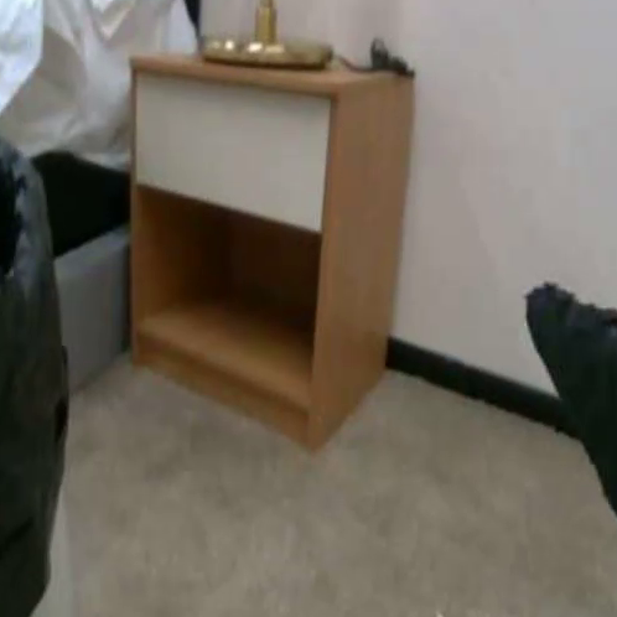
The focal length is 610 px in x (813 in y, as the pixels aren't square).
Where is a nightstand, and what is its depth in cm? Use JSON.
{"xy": [269, 174], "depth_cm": 92.0}
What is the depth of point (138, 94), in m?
1.041
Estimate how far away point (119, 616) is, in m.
0.703
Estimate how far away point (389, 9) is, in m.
1.112
